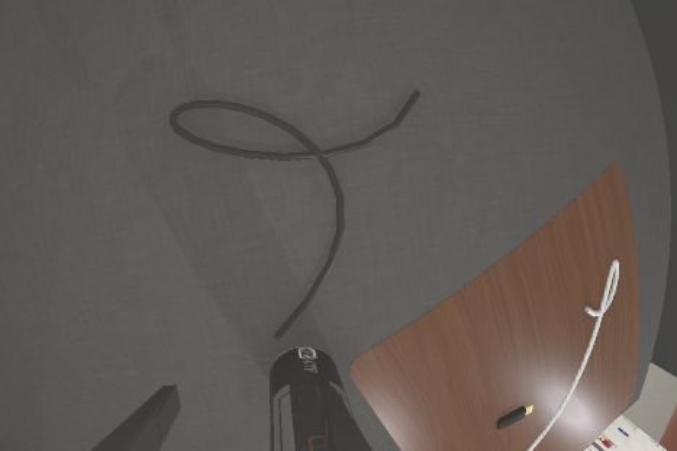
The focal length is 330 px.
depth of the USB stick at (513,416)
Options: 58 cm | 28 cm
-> 28 cm
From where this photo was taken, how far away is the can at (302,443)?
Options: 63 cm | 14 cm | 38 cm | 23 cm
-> 14 cm
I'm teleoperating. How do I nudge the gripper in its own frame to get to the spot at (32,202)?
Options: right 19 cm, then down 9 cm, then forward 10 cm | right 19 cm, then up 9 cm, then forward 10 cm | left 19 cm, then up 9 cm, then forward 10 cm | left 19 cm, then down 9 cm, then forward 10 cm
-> left 19 cm, then up 9 cm, then forward 10 cm
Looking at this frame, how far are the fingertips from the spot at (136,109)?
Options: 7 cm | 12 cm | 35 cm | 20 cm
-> 20 cm
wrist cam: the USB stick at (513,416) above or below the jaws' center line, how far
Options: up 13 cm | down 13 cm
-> down 13 cm
